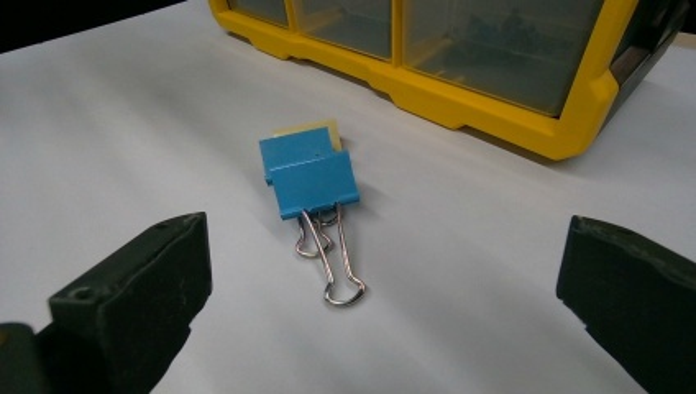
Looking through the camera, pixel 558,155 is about 7.7 in away.
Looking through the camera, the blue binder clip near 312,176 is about 7.2 in away.
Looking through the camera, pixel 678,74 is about 10.3 in away.
